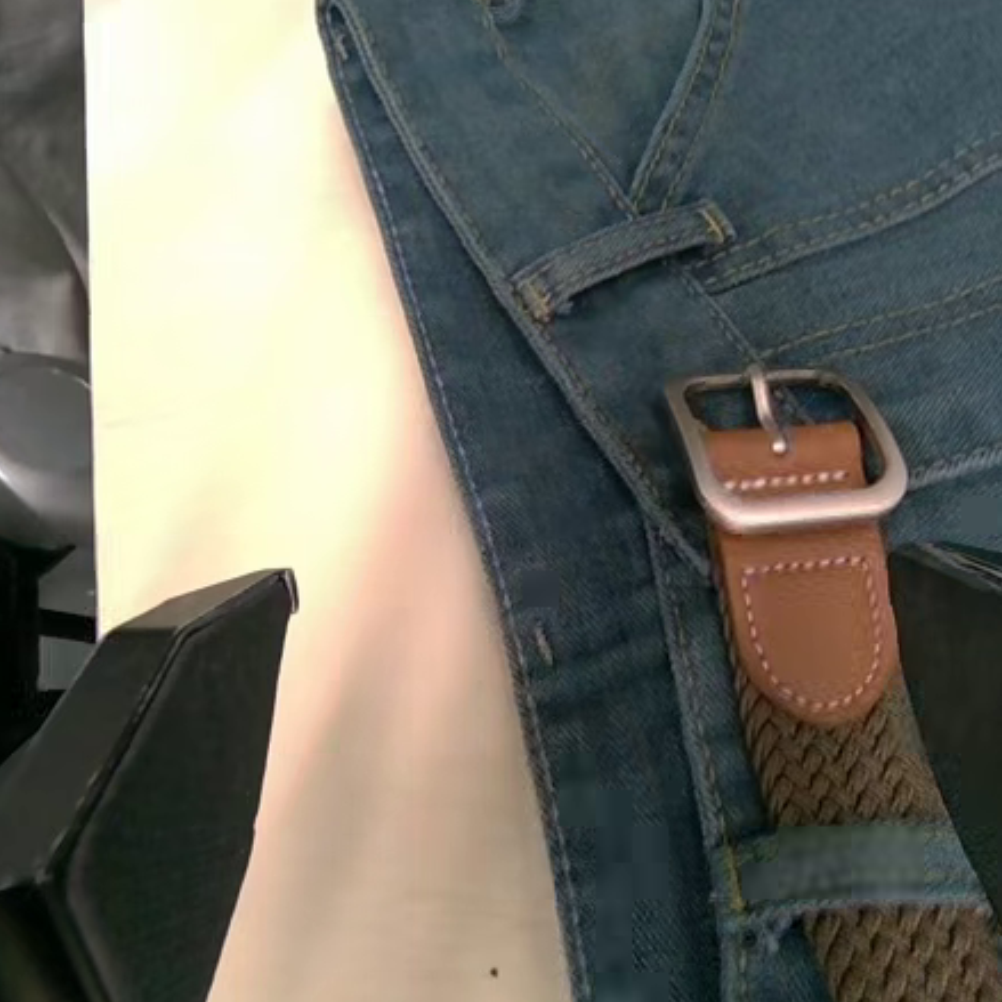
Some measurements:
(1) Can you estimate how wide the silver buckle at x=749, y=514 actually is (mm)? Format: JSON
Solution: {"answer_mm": 36}
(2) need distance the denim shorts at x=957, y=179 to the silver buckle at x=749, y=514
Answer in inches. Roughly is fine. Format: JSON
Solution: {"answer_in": 4}
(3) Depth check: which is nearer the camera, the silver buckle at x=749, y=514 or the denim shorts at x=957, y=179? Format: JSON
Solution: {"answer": "silver buckle"}
